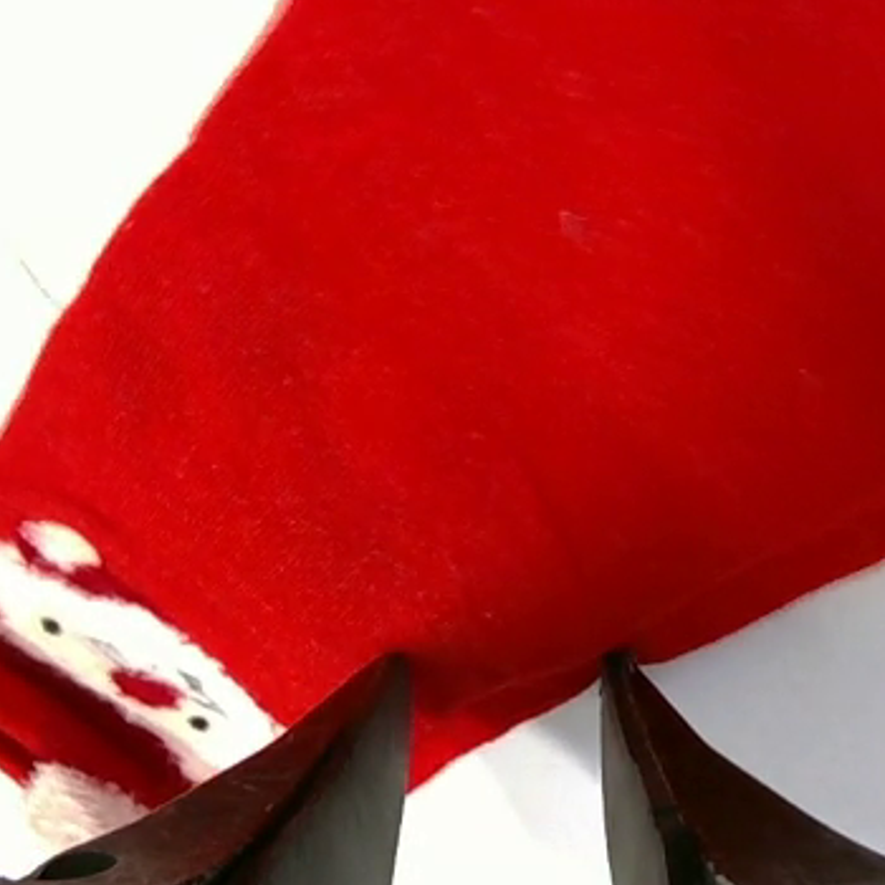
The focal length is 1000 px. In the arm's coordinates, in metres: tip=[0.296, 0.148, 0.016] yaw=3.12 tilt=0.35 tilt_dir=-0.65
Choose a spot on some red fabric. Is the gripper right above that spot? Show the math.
Red fabric: at (575, 307)
Going straight down, the gripper lands at: (502, 675)
Error right in the image ≈ 0.011 m
Error up in the image ≈ 0.060 m
Image right, in the arm's axes = (cos(yaw), sin(yaw)) = (cos(3.12), sin(3.12)) = (-1.000, 0.022)
Image up, in the arm's axes = (-sin(yaw), cos(yaw)) = (-0.022, -1.000)
Move = error right · image right + error up · image up = 0.011 · (-1.000, 0.022) + 0.060 · (-0.022, -1.000) = (-0.012, -0.060) m
New position = tip + move = (0.296, 0.148) + (-0.012, -0.060) = (0.284, 0.088) m
Distance to move = √((-0.012)² + (-0.060)²) = 0.061 m
Lined up (within 0.02 m)? 0.061 ≥ 0.02, so no
